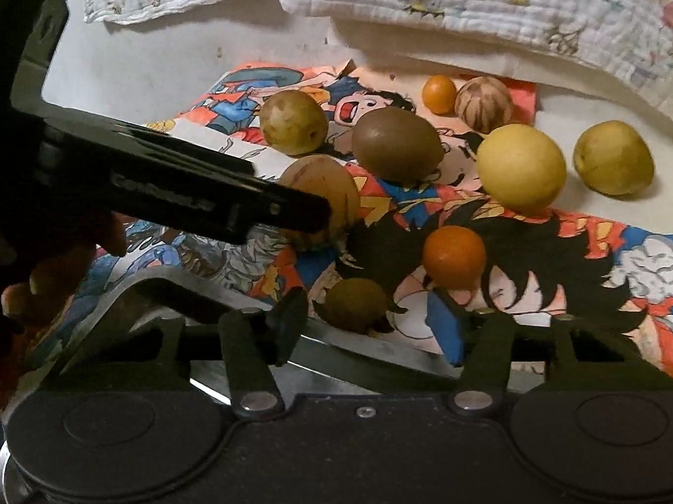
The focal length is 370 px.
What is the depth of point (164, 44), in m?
0.493
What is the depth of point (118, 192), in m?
0.095
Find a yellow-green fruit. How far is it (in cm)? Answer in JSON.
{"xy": [613, 157], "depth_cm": 20.8}
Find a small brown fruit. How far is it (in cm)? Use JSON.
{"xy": [355, 304], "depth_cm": 16.9}
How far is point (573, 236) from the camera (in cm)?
20.8
